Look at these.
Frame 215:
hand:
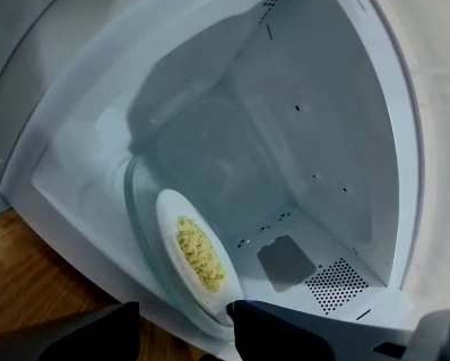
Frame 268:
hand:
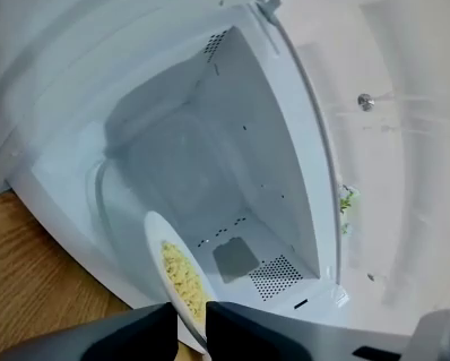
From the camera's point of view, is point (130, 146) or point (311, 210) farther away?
Point (130, 146)
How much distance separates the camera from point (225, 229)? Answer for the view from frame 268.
39.0 cm
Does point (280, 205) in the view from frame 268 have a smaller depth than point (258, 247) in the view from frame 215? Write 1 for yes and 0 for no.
1
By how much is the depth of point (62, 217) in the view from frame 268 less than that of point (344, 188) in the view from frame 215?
11.0 cm
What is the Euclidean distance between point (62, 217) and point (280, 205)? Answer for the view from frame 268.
27.3 cm
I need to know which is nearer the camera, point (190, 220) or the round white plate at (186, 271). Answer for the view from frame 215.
The round white plate at (186, 271)
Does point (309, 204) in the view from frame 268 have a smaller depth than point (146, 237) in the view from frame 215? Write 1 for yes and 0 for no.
0
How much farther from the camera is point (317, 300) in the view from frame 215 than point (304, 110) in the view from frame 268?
4.6 cm
